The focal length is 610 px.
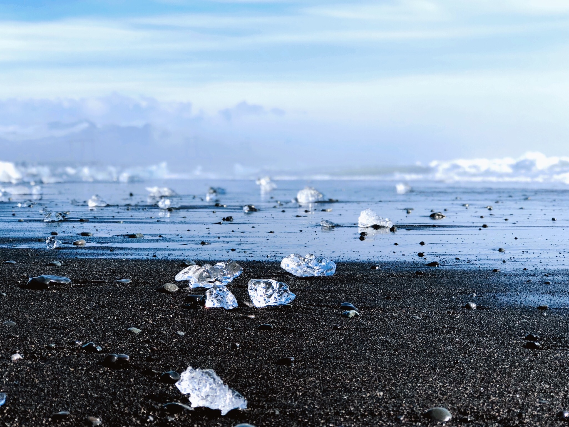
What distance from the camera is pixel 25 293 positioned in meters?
5.64

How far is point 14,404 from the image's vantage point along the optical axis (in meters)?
3.15

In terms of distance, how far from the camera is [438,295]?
6.08m

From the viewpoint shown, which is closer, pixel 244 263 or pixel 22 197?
pixel 244 263

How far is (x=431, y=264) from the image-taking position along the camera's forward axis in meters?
8.02

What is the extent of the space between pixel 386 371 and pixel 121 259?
5341 mm

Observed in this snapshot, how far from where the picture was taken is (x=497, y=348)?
4.21m

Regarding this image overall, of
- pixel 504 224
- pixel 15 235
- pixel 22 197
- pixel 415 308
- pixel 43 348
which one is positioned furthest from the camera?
pixel 22 197

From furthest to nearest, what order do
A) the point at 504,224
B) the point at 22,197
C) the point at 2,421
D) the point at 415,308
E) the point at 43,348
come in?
1. the point at 22,197
2. the point at 504,224
3. the point at 415,308
4. the point at 43,348
5. the point at 2,421

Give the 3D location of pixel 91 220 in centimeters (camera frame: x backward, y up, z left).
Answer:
(-1471, -18, 469)

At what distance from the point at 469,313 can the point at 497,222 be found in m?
9.62

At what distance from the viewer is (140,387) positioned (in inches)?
135

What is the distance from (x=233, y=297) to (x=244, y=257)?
326 centimetres

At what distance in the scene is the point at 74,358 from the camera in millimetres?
3857

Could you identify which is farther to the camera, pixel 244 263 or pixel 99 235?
pixel 99 235

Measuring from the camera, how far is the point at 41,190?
34.8m

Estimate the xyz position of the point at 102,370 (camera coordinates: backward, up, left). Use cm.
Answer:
(-367, -95, 110)

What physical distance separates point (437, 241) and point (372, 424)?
8.01 metres

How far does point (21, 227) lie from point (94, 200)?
7689 mm

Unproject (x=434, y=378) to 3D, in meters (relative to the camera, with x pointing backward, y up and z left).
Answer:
(-3.63, -0.99, -0.90)

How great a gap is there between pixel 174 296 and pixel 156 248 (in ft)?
13.1

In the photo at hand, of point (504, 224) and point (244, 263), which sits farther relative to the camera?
point (504, 224)

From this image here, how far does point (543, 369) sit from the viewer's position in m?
3.79
